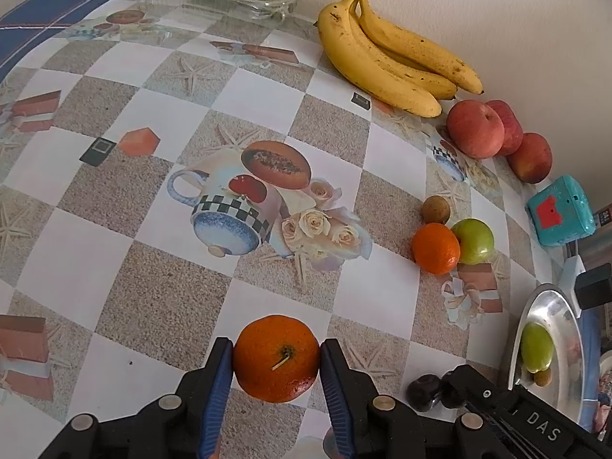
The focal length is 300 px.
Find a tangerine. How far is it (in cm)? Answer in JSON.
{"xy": [277, 351], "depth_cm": 10.7}
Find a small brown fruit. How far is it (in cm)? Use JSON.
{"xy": [434, 210], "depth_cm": 21.3}
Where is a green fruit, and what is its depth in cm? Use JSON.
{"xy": [475, 237], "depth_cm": 19.9}
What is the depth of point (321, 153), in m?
0.22
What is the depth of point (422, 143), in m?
0.26
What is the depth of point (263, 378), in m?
0.11
